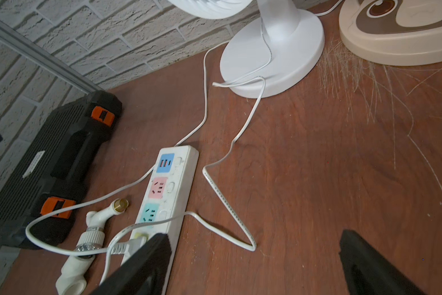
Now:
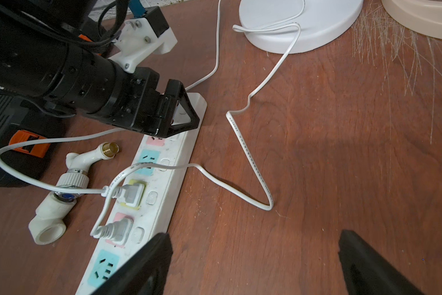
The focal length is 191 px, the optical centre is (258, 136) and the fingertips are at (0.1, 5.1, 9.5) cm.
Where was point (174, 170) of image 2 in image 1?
[171, 220]
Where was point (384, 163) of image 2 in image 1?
[353, 194]
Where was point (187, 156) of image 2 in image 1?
[183, 205]
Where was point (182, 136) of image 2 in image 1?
[176, 187]
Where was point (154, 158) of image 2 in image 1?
[155, 210]
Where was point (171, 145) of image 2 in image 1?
[168, 197]
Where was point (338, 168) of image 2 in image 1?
[312, 203]
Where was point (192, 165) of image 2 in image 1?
[188, 212]
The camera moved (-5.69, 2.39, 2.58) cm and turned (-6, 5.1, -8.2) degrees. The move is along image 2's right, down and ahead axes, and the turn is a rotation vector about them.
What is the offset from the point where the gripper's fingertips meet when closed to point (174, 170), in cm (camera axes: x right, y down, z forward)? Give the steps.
In image 1: (171, 220)
Lens distortion: small
Corrected for the turn = (171, 220) rotated by (6, -5.1, 8.2) degrees = (143, 186)
Disparity in x = 143 − 174 = -31 px
Pixels from centre = 143 − 258 = -115 px
Depth = (focal length × move right − pixels from centre × move ahead) / disparity = (191 × (-5.69) − (-115) × 2.58) / (-31) = (-1086.79 − (-296.7)) / (-31) = -790.09 / (-31) = 25.5 cm
Right of the camera ≈ -11.3 cm
Down from the camera ≈ 4.2 cm
From the fingertips = (right, down, depth) − fingertips = (-11.3, 4.2, 25.5) − (0.1, 5.1, 9.5) = (-11.4, -0.9, 16.0) cm
Is that point where the fingertips would close? no
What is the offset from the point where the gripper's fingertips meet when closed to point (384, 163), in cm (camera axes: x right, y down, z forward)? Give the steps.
In image 1: (353, 194)
Lens distortion: small
Corrected for the turn = (353, 194) rotated by (6, -5.1, 8.2) degrees = (323, 182)
Disparity in x = 323 − 384 = -61 px
Pixels from centre = 323 − 258 = 65 px
Depth = (focal length × move right − pixels from centre × move ahead) / disparity = (191 × (-5.69) − 65 × 2.58) / (-61) = (-1086.79 − 167.7) / (-61) = -1254.49 / (-61) = 20.6 cm
Right of the camera = (x − centre x) × depth / focal length = (384 − 258) × 20.6 / 191 = 13.6 cm
Down from the camera = (y − centre y) × depth / focal length = (163 − 136) × 20.6 / 191 = 2.9 cm
From the fingertips = (right, down, depth) − fingertips = (13.6, 2.9, 20.6) − (0.1, 5.1, 9.5) = (13.5, -2.2, 11.1) cm
Is that point where the fingertips would close? no
